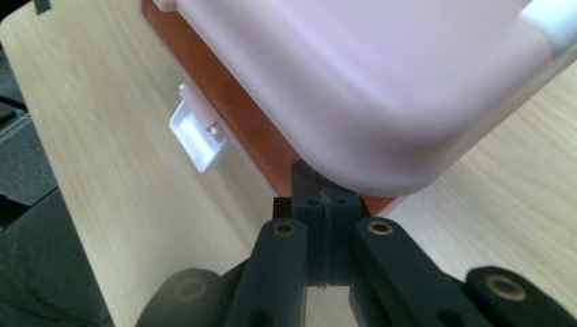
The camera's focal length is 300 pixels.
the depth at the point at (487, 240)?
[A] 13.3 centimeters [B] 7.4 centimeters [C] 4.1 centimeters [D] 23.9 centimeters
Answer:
[D]
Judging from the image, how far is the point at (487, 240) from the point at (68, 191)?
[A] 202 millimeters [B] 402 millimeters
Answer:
[B]
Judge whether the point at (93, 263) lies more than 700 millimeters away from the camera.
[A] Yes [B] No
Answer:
[B]
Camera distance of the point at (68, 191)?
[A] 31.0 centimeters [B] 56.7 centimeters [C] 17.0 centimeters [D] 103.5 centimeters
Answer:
[A]
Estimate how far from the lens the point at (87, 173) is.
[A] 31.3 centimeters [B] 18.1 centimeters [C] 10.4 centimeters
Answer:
[A]
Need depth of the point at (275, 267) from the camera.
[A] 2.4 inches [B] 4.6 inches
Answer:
[A]
